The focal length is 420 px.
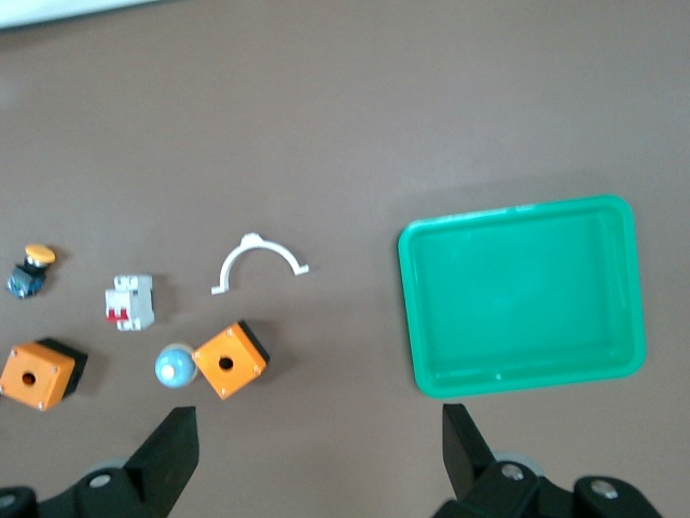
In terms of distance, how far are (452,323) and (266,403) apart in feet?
1.030

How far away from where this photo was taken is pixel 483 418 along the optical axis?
63.8 centimetres

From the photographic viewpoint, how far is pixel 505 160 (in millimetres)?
608

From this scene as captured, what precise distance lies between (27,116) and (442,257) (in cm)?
67.5

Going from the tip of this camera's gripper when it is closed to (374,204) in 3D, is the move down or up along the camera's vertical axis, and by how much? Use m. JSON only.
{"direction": "up", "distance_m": 0.143}

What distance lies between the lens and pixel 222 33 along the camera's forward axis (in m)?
0.616

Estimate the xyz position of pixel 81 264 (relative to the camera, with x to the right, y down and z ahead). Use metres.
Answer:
(-0.421, 0.007, 0.654)

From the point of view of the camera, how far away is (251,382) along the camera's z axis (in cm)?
65.3

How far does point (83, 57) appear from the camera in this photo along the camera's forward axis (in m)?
0.630

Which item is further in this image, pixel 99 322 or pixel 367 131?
pixel 99 322

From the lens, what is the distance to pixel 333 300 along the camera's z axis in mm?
637

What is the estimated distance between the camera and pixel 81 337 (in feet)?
2.175

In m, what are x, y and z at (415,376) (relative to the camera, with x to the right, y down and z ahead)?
(0.100, 0.171, 0.617)

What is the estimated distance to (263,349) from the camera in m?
0.643

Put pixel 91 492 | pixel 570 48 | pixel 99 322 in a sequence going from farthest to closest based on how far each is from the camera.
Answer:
pixel 99 322 > pixel 570 48 > pixel 91 492

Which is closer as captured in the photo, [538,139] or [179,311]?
[538,139]

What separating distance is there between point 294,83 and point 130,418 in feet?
1.922

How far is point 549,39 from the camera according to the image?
0.592 m

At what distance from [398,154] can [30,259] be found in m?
0.580

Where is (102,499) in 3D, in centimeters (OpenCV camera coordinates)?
(-5.7, 5.6, 9.7)

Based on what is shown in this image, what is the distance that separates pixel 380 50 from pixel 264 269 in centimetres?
36.6

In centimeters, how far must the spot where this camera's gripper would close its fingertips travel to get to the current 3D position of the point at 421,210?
49.0

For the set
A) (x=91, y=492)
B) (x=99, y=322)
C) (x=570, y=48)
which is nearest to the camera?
(x=91, y=492)

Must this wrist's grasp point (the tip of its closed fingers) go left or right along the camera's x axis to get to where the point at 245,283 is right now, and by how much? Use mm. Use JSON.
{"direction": "left", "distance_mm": 147}

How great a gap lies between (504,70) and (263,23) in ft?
1.176

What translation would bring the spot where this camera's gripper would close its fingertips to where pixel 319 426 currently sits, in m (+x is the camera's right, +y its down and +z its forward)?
(-0.033, 0.201, 0.489)

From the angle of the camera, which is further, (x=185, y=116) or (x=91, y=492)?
(x=185, y=116)
